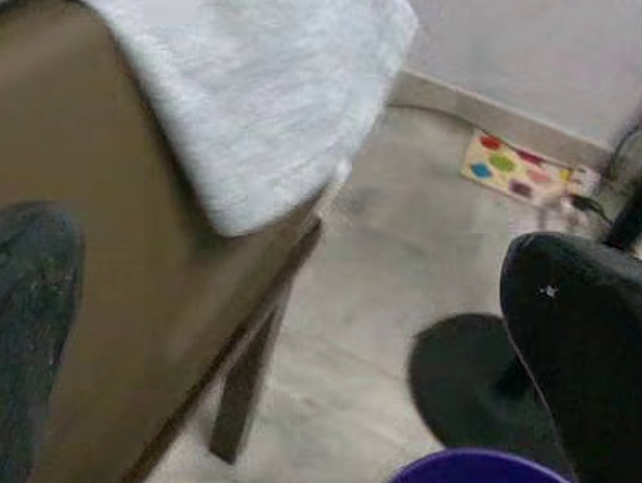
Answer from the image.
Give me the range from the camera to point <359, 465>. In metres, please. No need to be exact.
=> 0.90
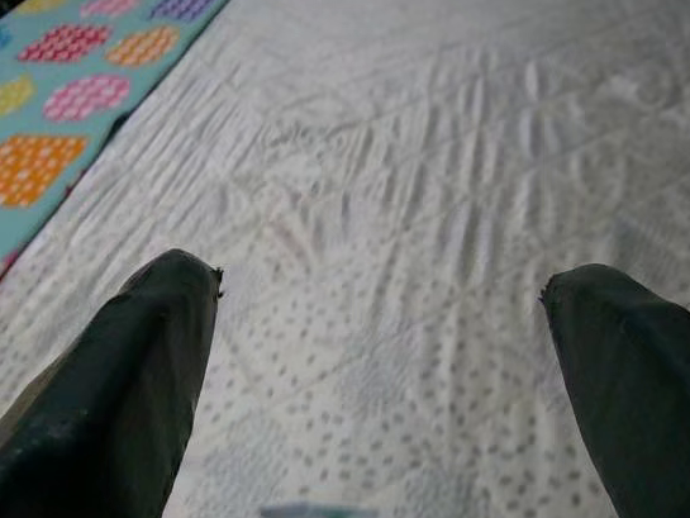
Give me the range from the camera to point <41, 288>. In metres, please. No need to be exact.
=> 0.51
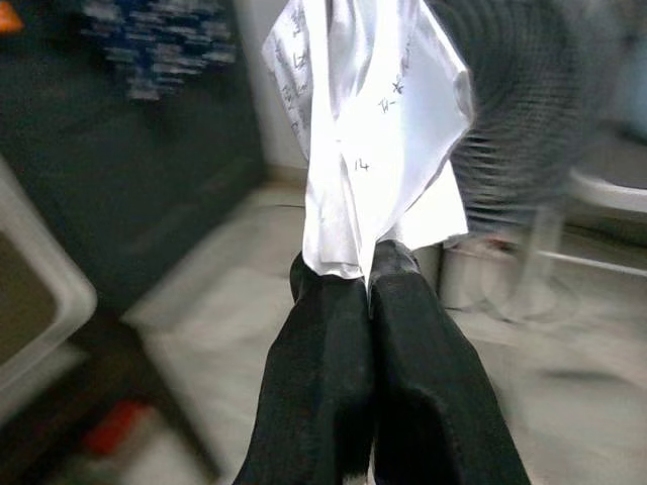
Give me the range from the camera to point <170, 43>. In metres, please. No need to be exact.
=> 0.95
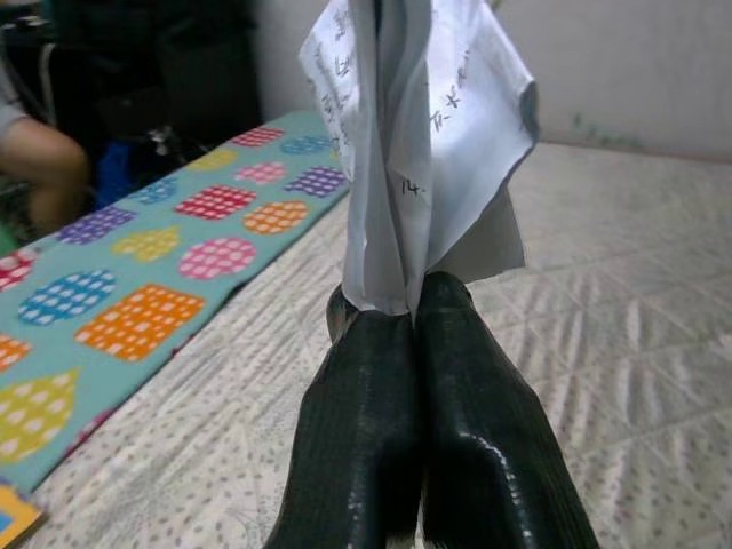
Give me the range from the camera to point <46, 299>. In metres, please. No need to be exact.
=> 0.71
